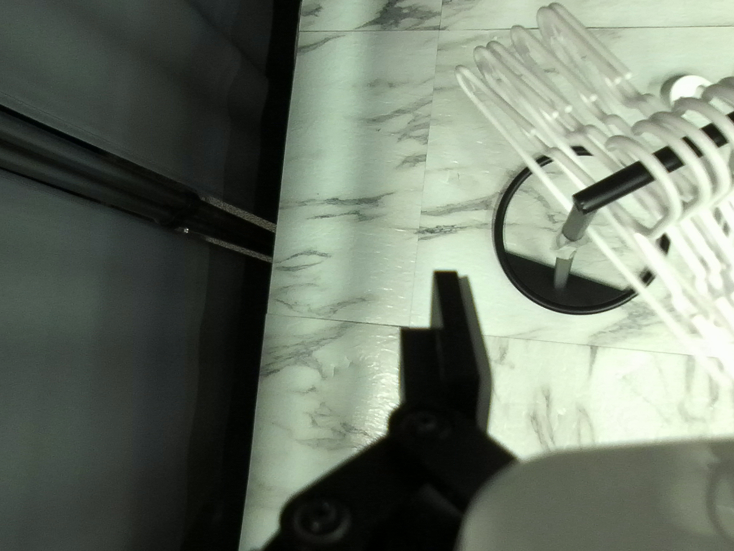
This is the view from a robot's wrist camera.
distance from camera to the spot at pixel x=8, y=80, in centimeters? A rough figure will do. Around 51 cm.
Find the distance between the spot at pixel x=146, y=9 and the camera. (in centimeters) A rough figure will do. Around 66 cm.
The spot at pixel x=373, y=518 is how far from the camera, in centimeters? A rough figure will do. Around 10 cm.
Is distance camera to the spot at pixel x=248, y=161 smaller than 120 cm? Yes.
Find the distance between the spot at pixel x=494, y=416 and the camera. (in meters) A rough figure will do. Around 0.63 m.
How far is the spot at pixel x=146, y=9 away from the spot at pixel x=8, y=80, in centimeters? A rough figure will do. Around 20 cm.
